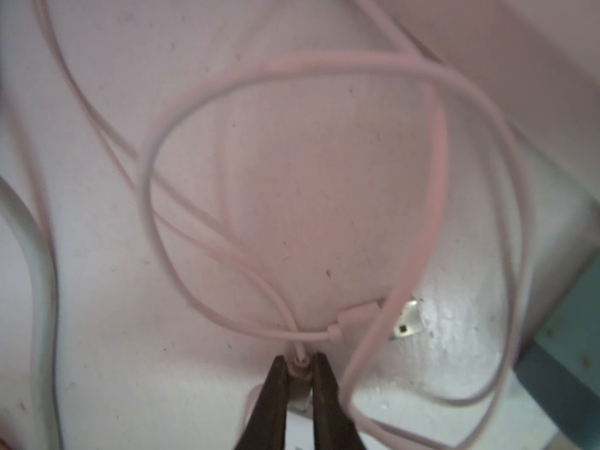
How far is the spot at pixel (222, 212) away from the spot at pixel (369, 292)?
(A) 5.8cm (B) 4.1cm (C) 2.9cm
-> (A) 5.8cm
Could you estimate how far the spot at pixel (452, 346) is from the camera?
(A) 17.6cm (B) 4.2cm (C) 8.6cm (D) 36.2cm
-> (C) 8.6cm
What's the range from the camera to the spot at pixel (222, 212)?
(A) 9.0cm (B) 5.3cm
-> (A) 9.0cm
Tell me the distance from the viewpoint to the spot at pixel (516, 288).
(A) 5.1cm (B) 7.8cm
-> (B) 7.8cm
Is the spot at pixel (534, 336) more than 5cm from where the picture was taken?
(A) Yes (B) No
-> (A) Yes
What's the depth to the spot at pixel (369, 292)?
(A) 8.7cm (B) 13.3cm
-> (A) 8.7cm
